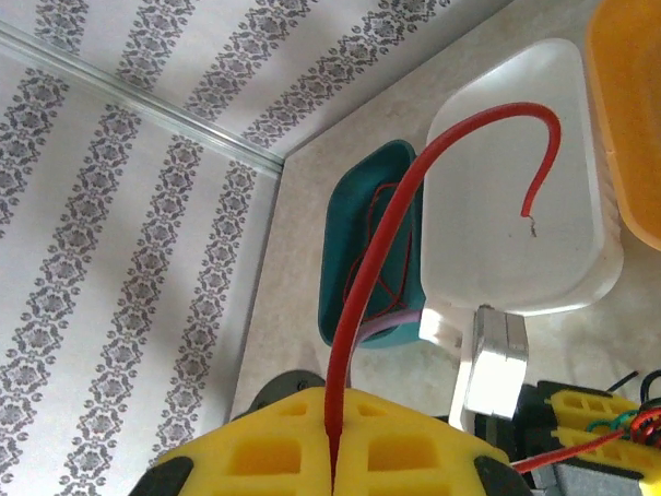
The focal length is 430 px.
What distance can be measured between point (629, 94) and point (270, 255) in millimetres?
655

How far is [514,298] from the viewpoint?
39.4 cm

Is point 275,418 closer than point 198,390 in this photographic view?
Yes

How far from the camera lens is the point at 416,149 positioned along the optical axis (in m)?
0.591

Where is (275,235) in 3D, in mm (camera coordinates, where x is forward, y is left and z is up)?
(885, 113, 26)

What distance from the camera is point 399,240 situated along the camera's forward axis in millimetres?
554

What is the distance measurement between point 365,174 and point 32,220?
0.577 meters

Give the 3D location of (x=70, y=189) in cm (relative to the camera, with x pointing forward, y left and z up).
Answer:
(76.5, 47.0, 10.6)

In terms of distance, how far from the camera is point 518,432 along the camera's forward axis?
23.5 cm

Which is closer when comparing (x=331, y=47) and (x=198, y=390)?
(x=331, y=47)

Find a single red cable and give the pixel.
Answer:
(406, 200)

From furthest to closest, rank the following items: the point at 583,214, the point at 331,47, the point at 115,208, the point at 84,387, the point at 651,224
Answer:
the point at 115,208 > the point at 84,387 > the point at 331,47 > the point at 583,214 > the point at 651,224

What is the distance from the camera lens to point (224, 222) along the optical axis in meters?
0.934

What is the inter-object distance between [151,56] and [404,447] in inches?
33.29

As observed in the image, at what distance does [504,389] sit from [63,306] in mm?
751

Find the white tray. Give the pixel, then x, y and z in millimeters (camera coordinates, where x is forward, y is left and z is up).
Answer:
(488,256), at (431, -158, -8)

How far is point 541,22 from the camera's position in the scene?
0.477 metres

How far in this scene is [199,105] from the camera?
34.16 inches

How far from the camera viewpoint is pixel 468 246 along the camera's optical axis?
1.473 feet
